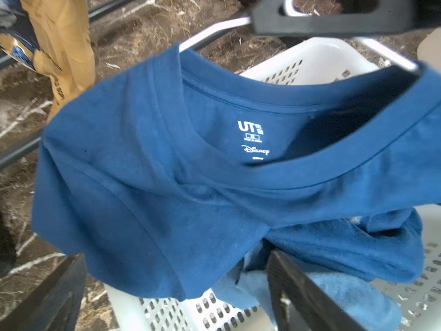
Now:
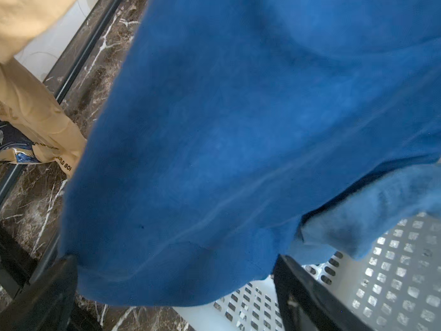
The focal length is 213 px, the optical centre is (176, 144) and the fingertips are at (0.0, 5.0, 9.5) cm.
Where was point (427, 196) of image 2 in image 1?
[354, 307]
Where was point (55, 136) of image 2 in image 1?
[74, 62]
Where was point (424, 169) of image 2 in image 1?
[361, 284]
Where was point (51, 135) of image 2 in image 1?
[70, 58]
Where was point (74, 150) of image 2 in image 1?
[81, 84]
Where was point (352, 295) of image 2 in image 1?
out of view
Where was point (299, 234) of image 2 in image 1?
[235, 276]
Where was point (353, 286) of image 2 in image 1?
out of view
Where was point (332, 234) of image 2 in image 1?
[264, 292]
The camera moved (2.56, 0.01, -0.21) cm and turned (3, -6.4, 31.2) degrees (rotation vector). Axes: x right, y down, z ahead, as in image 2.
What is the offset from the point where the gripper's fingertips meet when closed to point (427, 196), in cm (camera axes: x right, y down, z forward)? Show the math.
Match in image 1: (354, 307)
Lens distortion: small, but non-square pixels can throw off triangulation
Depth by eye ≈ 12.3 cm
Right of the camera ≈ 14.5 cm
Down from the camera ≈ 2.8 cm
Offset = (right, down, depth) - fingertips = (14.5, 2.8, 12.3) - (0.0, 5.0, 9.5) = (14.5, -2.2, 2.8) cm
Is that point where the fingertips would close? no
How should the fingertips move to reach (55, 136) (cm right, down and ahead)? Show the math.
Match in image 1: (74, 62)
Lens distortion: small, but non-square pixels can throw off triangulation
Depth by eye ≈ 20.6 cm
Right of the camera = (x - centre x) × depth / focal length = (55 - 176) × 20.6 / 213 = -11.7 cm
Down from the camera = (y - centre y) × depth / focal length = (136 - 144) × 20.6 / 213 = -0.8 cm
Offset = (right, down, depth) - fingertips = (-11.7, -0.8, 20.6) - (0.0, 5.0, 9.5) = (-11.7, -5.8, 11.1) cm
Is that point where the fingertips would close? no
